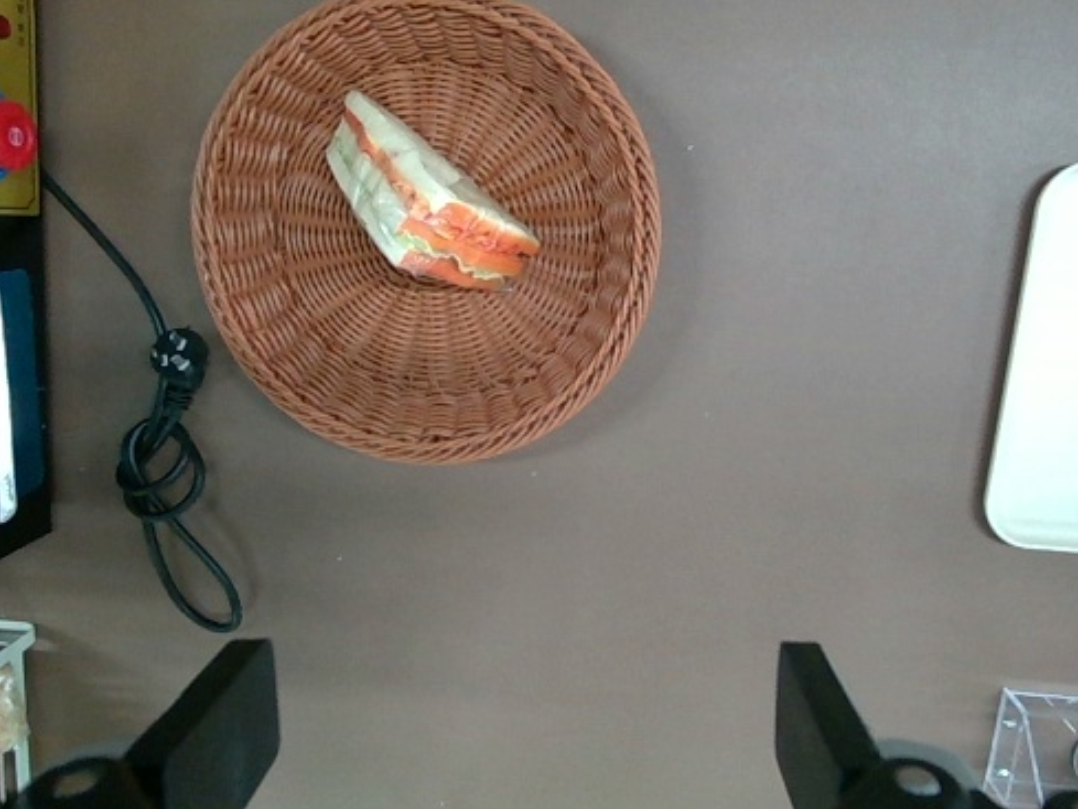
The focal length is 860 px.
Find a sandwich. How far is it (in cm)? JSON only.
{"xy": [430, 221], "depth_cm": 45.7}
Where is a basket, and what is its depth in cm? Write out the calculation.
Pixel: (402, 369)
Edges: (192, 222), (658, 222)
Span in the image = 658 − 192 = 466 px
Actual span ≈ 28.9 cm
Distance = focal length × actual span / span in the image = 860 × 28.9 / 466 = 53.3 cm
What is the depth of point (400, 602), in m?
0.631
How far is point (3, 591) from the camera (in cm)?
64.2
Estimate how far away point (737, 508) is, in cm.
60.8
